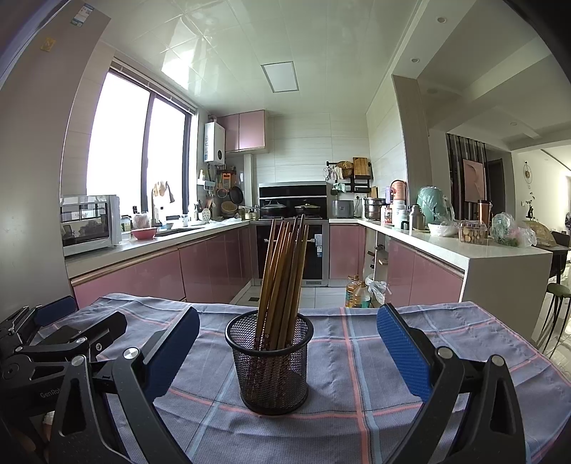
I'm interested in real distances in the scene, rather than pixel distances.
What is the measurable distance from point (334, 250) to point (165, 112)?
2446 millimetres

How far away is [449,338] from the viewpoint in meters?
0.273

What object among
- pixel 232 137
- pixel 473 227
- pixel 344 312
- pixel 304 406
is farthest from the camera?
pixel 232 137

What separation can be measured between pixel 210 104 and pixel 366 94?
1904 millimetres

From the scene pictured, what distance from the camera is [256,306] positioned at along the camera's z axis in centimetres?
210.6

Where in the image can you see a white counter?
[499,253]

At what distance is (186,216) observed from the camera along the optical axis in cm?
223.0

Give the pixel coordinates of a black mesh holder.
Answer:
(269, 364)

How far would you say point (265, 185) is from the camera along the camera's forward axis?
289.6 cm

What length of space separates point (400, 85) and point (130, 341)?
2.394m

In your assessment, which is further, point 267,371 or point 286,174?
point 286,174

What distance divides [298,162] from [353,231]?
49.33 inches

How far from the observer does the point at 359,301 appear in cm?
175.3

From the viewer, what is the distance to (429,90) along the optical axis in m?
1.571

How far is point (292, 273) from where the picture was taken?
0.255m

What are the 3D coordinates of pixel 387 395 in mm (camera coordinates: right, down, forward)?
(119, 176, 196)

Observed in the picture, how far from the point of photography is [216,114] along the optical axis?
2.495 meters

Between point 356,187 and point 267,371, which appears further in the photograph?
point 356,187

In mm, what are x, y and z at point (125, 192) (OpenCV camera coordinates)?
(-1323, -448, 1403)
